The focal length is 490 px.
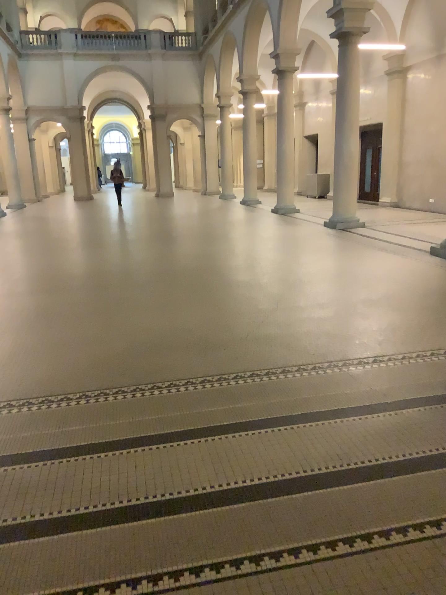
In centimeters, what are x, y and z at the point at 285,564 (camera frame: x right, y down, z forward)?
(25, 107, 193)

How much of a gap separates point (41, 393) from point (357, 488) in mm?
2255

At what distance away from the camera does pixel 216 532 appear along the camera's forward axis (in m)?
2.12

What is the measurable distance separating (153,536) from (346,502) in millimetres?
884

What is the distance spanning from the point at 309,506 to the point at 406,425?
0.95m

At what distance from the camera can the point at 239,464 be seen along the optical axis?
2.58m

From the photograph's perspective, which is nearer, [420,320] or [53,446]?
[53,446]

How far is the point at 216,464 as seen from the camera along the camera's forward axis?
8.50ft

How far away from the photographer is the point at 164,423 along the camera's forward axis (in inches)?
119

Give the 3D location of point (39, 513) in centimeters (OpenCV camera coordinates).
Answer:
(-84, 102, 226)

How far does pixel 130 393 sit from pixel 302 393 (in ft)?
3.93

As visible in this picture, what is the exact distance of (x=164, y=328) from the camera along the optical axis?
4.73 metres

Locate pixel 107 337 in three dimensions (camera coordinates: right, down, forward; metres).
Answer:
(-1.06, 0.42, 4.53)

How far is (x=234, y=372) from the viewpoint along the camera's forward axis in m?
3.76

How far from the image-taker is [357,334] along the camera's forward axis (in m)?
4.41

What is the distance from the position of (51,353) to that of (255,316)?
6.46ft

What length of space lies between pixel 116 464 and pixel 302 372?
1626 millimetres

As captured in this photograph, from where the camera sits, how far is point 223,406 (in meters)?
3.22

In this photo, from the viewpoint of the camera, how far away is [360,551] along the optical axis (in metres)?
1.98
